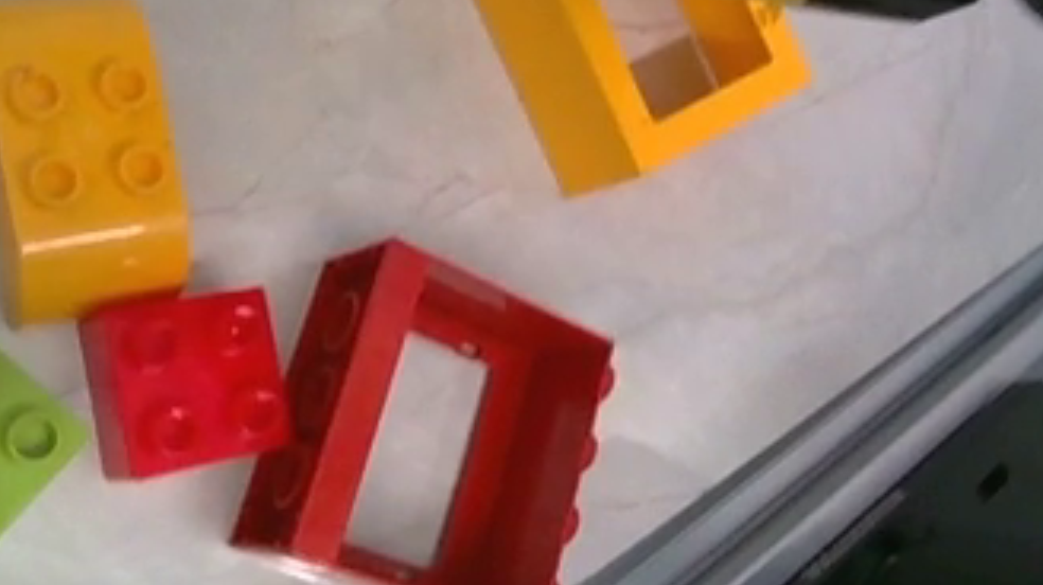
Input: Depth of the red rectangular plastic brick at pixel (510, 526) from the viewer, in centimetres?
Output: 27.2 cm
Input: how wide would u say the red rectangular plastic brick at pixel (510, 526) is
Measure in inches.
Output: 2.6 in
